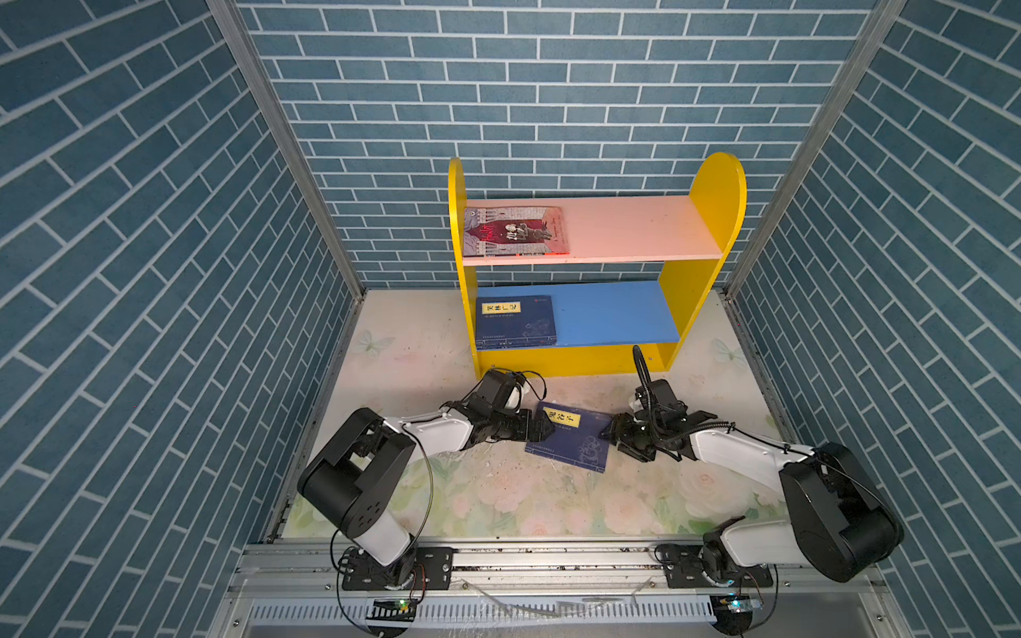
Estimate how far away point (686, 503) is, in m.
0.84
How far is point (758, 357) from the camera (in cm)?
114.7
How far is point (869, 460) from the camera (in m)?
0.77
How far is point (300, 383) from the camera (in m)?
0.98
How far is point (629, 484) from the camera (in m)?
0.86
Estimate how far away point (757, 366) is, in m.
1.13
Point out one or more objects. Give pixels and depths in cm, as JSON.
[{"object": "navy book", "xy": [517, 320], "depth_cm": 94.7}, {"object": "pink red cover book", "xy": [517, 230], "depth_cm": 76.7}, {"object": "yellow pink blue bookshelf", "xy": [693, 228], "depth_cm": 79.0}, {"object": "aluminium base rail", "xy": [322, 589], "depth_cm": 73.0}, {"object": "white slotted cable duct", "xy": [689, 608], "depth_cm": 71.5}]
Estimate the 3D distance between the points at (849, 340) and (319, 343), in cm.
126.2
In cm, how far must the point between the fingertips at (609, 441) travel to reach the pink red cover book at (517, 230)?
51.7
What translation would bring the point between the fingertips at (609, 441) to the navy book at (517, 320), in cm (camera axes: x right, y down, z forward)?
-21.3, -27.8, 4.2
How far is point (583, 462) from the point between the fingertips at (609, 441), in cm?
7.7
